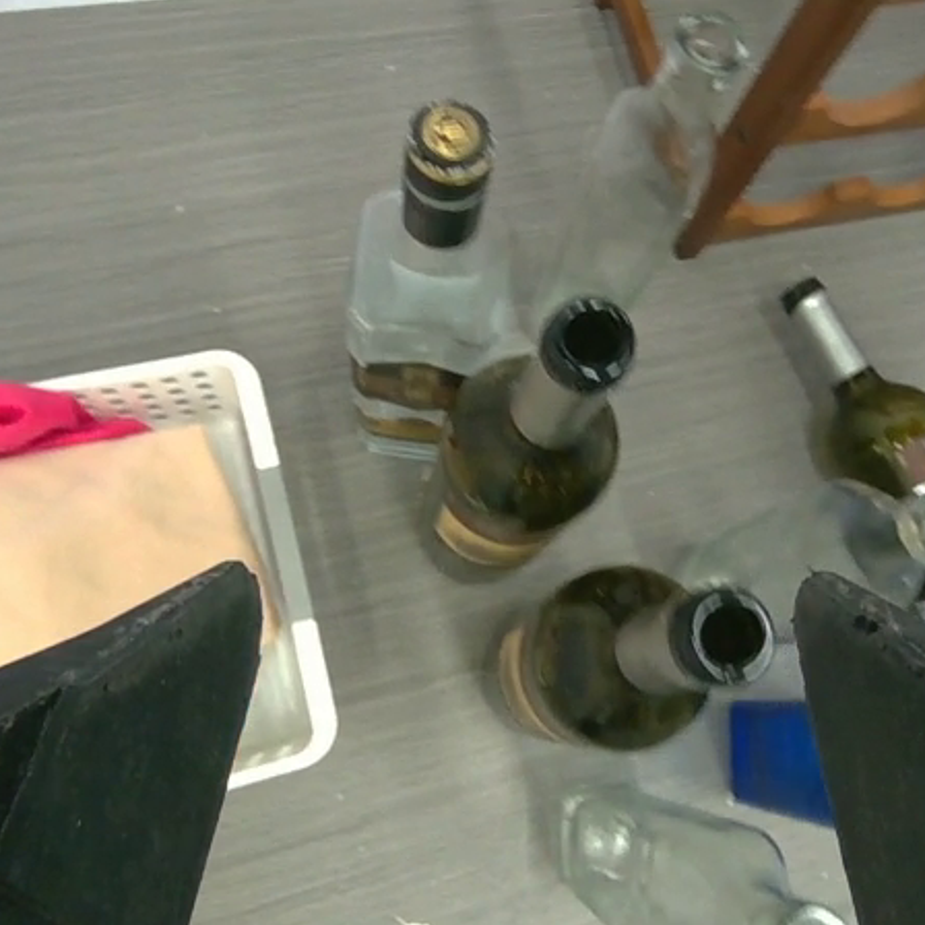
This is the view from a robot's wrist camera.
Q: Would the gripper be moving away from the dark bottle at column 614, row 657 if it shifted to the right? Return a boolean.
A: false
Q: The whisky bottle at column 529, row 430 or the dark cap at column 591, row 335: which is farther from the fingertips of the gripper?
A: the whisky bottle
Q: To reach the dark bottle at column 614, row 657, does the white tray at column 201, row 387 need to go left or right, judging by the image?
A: right
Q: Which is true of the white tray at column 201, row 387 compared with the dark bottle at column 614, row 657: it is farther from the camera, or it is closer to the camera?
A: farther
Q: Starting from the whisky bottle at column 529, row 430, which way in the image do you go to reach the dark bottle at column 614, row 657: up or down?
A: down
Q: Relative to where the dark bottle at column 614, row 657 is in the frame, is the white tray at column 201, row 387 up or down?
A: up
